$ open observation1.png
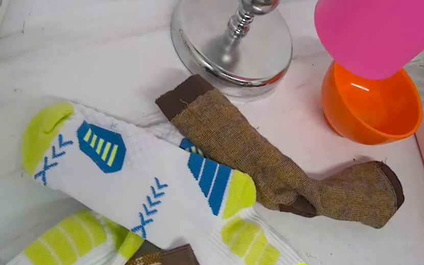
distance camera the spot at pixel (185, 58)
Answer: 376 mm
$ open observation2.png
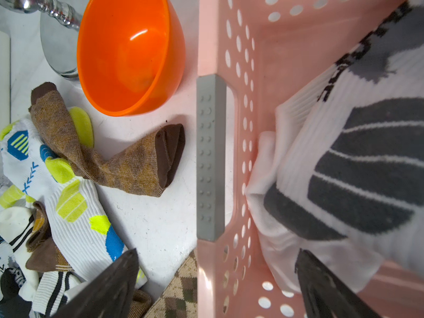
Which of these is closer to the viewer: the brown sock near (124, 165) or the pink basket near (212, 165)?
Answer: The pink basket
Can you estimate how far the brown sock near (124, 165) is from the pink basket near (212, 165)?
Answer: 140 mm
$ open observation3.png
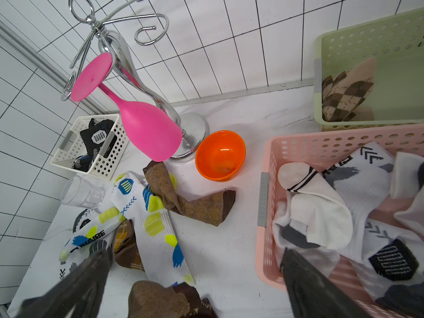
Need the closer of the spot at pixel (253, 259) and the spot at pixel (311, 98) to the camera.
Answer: The spot at pixel (253, 259)
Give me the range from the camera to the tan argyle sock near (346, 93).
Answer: 312 mm
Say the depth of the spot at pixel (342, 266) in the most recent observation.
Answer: 282 mm
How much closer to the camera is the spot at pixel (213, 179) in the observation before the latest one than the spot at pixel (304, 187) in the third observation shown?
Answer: 218 mm
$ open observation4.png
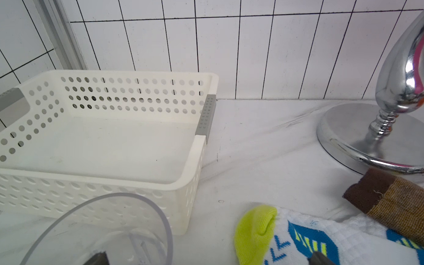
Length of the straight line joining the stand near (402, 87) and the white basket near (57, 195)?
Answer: 378 mm
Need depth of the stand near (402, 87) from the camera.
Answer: 252 mm
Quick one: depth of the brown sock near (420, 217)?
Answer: 182 mm
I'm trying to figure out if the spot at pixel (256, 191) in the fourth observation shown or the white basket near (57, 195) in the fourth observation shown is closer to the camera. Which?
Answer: The white basket near (57, 195) in the fourth observation shown
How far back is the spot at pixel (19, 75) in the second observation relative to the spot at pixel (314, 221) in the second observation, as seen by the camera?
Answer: 261 mm
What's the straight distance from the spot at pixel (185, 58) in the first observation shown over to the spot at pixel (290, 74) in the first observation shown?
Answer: 136 mm
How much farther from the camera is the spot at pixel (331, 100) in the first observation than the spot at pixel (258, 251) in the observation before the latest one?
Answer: 127 mm
